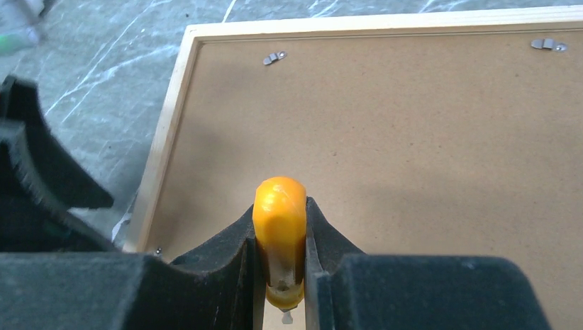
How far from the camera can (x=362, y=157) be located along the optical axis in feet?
0.782

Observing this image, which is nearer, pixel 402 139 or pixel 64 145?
pixel 402 139

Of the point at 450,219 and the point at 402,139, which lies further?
the point at 402,139

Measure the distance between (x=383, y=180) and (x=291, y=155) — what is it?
0.249 feet

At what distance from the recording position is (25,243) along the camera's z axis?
18.2cm

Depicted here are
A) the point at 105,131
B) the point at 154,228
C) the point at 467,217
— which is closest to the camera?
the point at 467,217

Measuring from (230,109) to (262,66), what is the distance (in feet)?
0.166

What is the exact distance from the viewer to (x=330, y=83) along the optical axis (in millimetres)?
264

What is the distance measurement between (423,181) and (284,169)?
107mm

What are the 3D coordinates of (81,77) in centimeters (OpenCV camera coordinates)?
(-24.8, -10.3, 36.6)

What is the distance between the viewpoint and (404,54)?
0.255 m

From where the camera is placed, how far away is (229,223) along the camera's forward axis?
252 millimetres

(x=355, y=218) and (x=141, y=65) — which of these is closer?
(x=355, y=218)

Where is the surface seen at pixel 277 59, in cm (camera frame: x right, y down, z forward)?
(-1.3, -9.8, 28.7)

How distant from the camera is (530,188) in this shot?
206 mm

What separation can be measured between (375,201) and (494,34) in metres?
0.169

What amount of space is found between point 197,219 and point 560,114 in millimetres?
289

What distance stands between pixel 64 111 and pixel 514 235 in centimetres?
45.3

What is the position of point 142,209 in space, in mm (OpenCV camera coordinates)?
(-132, 40, 276)

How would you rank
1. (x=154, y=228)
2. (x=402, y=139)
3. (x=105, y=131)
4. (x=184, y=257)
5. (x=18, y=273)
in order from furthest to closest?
1. (x=105, y=131)
2. (x=154, y=228)
3. (x=402, y=139)
4. (x=184, y=257)
5. (x=18, y=273)

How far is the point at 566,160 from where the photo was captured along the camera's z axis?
0.206 metres

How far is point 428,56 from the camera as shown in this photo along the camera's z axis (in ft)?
0.818

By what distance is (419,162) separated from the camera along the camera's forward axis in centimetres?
22.7
